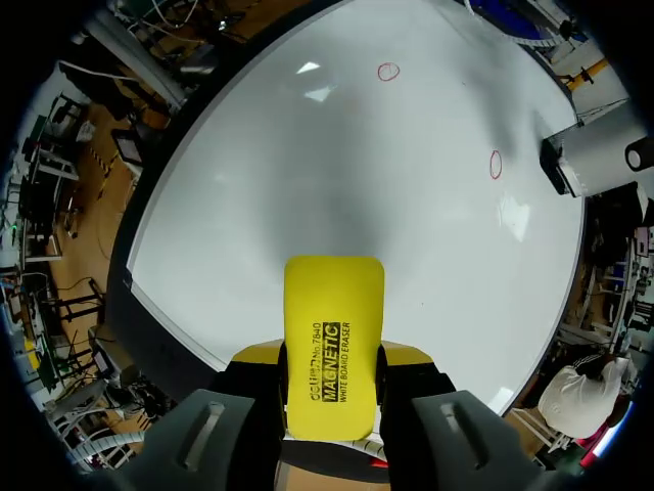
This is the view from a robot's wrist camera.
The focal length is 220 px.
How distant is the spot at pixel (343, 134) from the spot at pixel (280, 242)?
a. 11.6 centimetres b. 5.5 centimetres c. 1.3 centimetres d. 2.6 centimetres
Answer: a
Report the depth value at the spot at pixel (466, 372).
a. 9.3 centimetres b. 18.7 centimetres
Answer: b
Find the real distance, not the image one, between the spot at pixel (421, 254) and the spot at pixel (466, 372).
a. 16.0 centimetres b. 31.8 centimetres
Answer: a
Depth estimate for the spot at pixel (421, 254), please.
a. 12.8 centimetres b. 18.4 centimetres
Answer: b
